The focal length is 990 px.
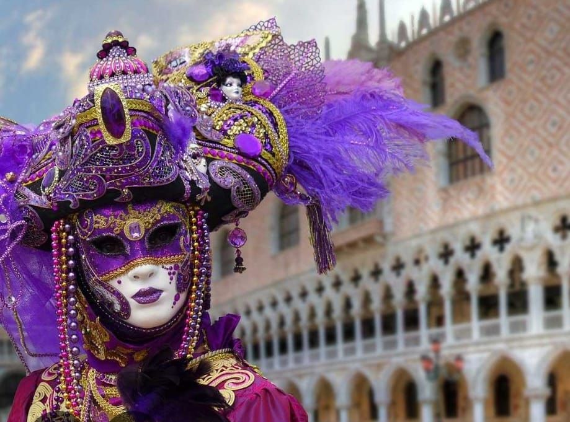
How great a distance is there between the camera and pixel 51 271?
141cm

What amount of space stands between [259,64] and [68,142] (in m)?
0.34

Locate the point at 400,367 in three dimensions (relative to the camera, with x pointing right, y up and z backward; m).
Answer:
(1.63, -2.20, -13.88)

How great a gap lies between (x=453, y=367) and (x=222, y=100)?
40.8 ft

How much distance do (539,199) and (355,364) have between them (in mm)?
4446

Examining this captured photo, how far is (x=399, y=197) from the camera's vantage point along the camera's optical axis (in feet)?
46.0

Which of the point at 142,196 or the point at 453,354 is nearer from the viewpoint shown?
the point at 142,196

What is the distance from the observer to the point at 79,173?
1.26 meters

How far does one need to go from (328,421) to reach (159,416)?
1612cm

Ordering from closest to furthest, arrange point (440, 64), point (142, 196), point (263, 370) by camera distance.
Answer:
point (142, 196) → point (440, 64) → point (263, 370)

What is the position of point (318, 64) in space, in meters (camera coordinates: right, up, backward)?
(0.05, 0.22, -1.48)

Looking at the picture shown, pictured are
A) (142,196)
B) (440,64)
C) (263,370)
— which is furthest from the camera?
(263,370)

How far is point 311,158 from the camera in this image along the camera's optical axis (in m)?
1.43

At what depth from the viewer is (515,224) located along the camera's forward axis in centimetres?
1203

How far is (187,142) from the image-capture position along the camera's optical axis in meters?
1.31

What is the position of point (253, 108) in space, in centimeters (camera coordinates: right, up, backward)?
(-4, 14, -139)

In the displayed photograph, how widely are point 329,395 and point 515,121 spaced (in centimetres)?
653

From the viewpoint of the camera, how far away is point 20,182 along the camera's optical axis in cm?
131

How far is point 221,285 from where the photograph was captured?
19.2 meters

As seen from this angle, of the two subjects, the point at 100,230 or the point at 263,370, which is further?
the point at 263,370

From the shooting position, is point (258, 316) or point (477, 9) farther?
point (258, 316)

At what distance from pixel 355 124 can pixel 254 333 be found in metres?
17.0

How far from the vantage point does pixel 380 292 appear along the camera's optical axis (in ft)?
47.8
